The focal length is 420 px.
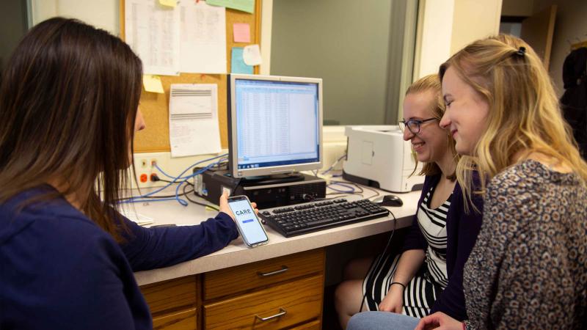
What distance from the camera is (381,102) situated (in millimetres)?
2836

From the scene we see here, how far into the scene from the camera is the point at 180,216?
52.9 inches

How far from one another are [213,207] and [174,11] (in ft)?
2.65

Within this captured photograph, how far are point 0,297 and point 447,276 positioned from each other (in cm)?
108

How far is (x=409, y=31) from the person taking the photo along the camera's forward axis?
8.46 ft

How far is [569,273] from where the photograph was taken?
2.24ft

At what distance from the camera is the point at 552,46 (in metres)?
4.35

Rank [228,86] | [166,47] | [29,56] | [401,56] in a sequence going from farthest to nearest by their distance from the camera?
[401,56]
[166,47]
[228,86]
[29,56]

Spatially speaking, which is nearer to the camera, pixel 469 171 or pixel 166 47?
pixel 469 171

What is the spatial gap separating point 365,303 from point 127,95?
1.02 metres

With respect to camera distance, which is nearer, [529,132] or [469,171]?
[529,132]

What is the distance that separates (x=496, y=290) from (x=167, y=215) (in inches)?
38.5

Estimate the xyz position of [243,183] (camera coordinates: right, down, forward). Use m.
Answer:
(-0.17, 0.06, 1.41)

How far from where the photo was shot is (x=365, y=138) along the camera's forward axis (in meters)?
1.85

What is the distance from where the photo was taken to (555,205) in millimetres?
680

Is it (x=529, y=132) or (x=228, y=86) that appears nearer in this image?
(x=529, y=132)

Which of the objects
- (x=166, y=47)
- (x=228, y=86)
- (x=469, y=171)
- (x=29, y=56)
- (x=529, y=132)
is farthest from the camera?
(x=166, y=47)

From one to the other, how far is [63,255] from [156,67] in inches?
48.0

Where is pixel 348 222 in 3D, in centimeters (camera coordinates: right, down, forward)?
(17, 18, 133)

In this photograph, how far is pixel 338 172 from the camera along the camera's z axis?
2174 mm

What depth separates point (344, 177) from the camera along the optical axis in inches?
78.9

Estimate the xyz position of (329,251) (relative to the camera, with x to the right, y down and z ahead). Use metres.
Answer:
(0.19, 0.46, 2.26)

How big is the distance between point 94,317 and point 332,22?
2.49 metres
